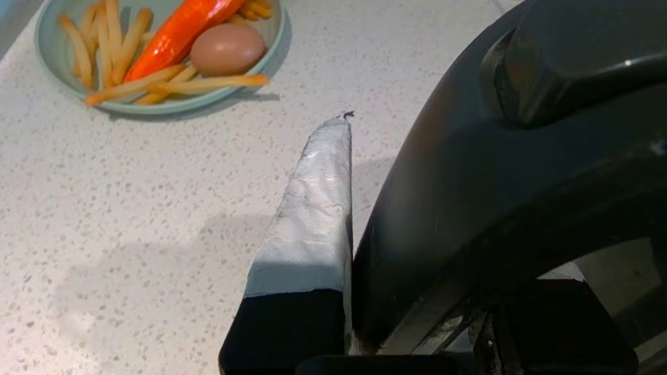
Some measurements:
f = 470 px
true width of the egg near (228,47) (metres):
0.057
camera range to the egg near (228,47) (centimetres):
36.4
